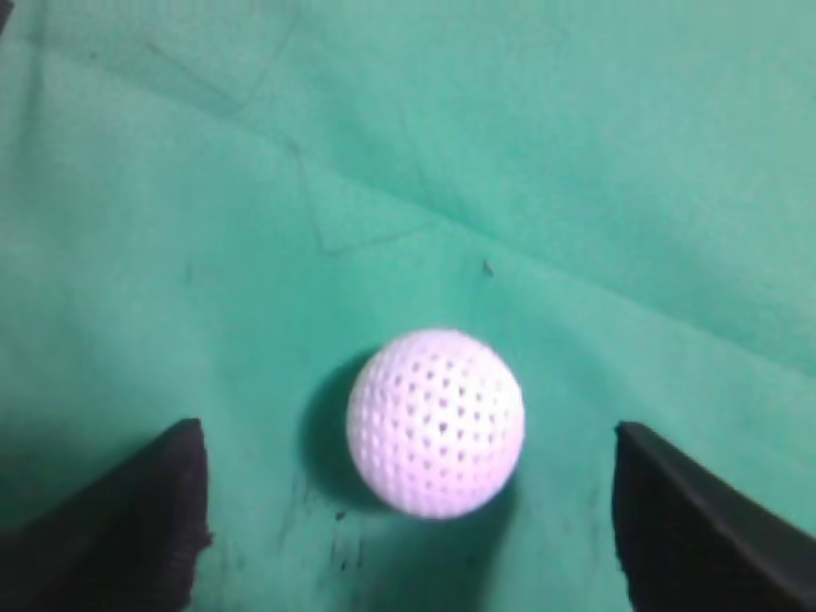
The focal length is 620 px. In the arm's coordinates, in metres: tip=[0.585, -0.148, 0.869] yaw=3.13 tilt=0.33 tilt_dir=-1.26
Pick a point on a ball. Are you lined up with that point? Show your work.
Ball: at (437, 422)
Spot straight below the gripper: (411, 390)
Error right in the image ≈ 0.005 m
Error up in the image ≈ -0.007 m
Image right, in the arm's axes = (cos(yaw), sin(yaw)) = (cos(3.13), sin(3.13)) = (-1.000, 0.012)
Image up, in the arm's axes = (-sin(yaw), cos(yaw)) = (-0.012, -1.000)
Move = error right × image right + error up × image up = 0.005 × (-1.000, 0.012) + (-0.007) × (-0.012, -1.000) = (-0.005, 0.007) m
Target = tip + move = (0.585, -0.148) + (-0.005, 0.007) = (0.580, -0.141) m
Length of the move = √((-0.005)² + 0.007²) = 0.009 m
Lined up (within 0.02 m)? 0.009 < 0.02, so yes
